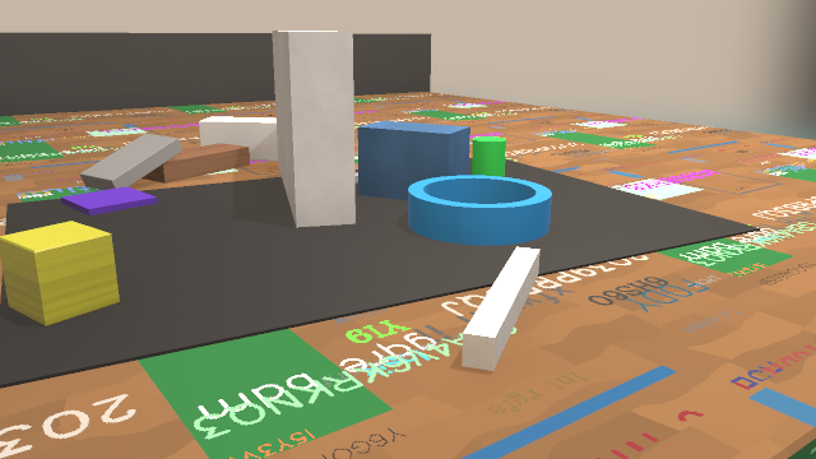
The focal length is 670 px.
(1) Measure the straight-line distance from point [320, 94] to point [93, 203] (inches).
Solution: 8
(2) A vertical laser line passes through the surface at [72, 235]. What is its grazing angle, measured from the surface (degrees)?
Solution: 89
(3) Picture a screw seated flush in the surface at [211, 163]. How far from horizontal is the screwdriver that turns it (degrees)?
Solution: 0
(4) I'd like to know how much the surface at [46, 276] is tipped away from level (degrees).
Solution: 90
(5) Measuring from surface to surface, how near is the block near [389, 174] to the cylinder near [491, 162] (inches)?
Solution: 2
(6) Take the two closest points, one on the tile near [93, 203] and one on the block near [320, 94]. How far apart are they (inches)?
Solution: 4
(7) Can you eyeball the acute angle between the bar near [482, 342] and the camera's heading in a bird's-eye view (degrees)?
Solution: 19
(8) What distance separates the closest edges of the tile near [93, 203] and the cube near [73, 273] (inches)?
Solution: 6
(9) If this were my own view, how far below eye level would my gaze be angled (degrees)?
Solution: 16
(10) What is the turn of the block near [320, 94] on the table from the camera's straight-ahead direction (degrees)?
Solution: 14
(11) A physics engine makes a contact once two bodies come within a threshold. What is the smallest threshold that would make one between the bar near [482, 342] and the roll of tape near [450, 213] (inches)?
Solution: 2
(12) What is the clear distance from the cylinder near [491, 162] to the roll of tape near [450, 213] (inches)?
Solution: 3
